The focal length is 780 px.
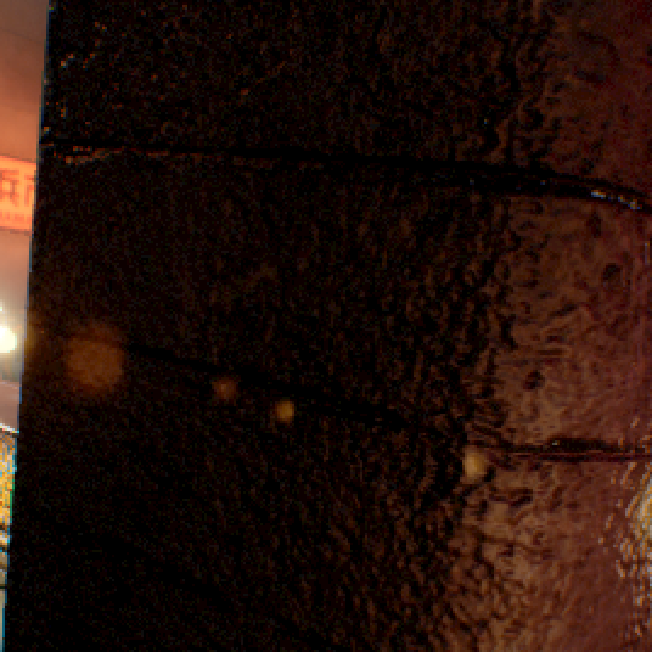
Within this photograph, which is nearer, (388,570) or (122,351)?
(388,570)

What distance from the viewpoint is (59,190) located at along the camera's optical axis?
5.71ft

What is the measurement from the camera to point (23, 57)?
62.2ft

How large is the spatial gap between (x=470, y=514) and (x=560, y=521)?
6.0 inches

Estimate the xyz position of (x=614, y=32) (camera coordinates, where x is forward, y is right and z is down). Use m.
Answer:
(1.11, 0.40, -0.39)

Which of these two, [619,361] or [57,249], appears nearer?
[619,361]

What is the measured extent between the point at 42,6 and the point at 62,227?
19624mm

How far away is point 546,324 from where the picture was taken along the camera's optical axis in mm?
1129

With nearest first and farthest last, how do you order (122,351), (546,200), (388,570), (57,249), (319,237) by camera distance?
(546,200), (388,570), (319,237), (122,351), (57,249)

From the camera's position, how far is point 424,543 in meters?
1.18

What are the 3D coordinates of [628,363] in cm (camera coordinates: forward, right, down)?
(120, 48, 7)

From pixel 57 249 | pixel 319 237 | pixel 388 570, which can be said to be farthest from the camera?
pixel 57 249

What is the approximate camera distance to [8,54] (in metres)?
18.7

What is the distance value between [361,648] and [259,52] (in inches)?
40.3

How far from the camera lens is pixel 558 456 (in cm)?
115

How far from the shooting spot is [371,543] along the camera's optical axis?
123 centimetres

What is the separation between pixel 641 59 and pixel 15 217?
19526 mm

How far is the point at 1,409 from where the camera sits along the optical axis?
14186 millimetres

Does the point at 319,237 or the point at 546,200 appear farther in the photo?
the point at 319,237

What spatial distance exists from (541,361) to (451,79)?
0.43 meters

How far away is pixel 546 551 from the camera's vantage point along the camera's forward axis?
1.17 metres

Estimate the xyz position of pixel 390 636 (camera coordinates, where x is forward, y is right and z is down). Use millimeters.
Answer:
(1201, 106, 508)

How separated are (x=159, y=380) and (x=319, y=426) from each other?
1.31 feet
